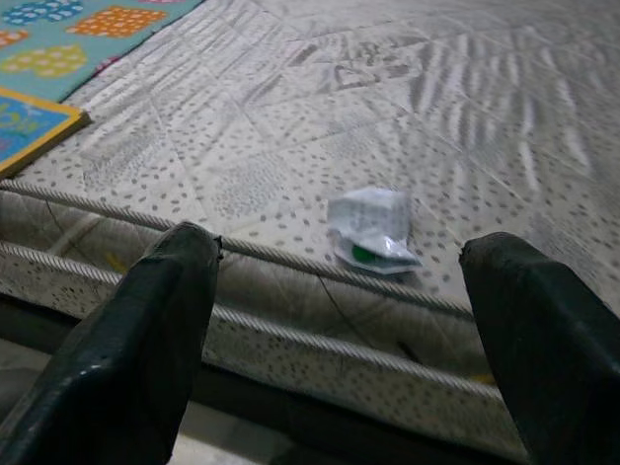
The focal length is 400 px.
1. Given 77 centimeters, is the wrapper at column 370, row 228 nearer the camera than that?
Yes
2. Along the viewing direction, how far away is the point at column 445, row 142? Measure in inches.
18.8
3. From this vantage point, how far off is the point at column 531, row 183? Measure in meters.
0.427
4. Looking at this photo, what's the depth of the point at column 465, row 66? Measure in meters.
0.622
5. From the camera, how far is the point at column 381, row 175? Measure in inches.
17.0
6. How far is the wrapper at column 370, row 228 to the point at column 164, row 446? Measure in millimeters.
294
